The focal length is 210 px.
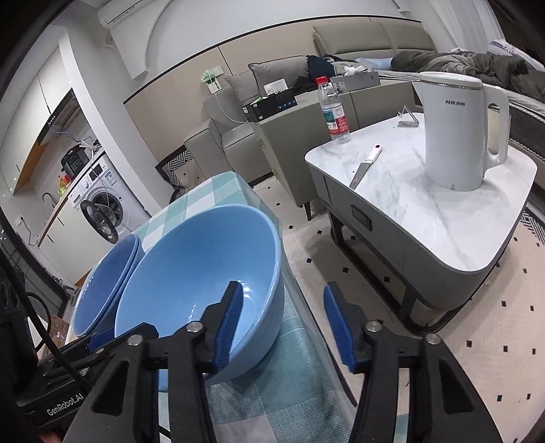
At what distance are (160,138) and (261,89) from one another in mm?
1120

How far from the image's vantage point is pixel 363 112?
2.193ft

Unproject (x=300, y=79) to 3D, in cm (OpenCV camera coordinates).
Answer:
(13.1, -111.1, 118.3)

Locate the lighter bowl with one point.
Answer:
(191, 283)

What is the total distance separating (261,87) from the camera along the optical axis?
1.202 meters

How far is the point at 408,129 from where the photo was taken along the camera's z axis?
21.70 inches

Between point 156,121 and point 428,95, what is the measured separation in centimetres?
211.0

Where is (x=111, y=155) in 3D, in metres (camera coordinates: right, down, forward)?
(-1.320, -0.619, 1.120)

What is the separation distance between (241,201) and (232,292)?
28.9cm

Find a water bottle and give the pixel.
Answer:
(336,112)

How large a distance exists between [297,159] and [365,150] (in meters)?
0.277

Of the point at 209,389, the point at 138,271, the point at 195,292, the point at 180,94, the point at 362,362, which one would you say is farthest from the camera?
the point at 180,94

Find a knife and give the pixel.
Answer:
[364, 167]

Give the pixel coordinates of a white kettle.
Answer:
(453, 136)

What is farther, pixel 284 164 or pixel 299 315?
pixel 284 164

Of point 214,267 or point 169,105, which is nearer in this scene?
point 214,267

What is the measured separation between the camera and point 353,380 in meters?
0.458

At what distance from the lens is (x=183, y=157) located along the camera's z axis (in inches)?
70.97

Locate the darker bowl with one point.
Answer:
(102,283)

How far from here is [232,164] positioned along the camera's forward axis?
1267 millimetres

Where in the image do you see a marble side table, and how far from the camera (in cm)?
[442,232], 26.3 cm

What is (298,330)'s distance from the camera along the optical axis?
174 mm

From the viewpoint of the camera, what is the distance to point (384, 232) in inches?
15.15
